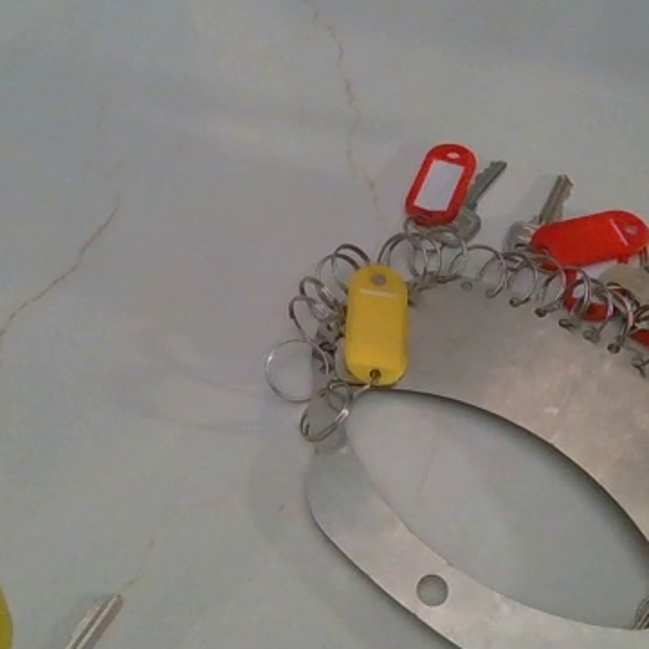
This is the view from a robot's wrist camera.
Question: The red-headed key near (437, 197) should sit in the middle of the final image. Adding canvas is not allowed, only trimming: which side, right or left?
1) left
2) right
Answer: 1

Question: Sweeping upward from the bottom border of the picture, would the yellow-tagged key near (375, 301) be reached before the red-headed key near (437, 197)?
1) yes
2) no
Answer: 1

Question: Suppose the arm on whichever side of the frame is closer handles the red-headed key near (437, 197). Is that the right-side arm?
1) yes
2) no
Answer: 1

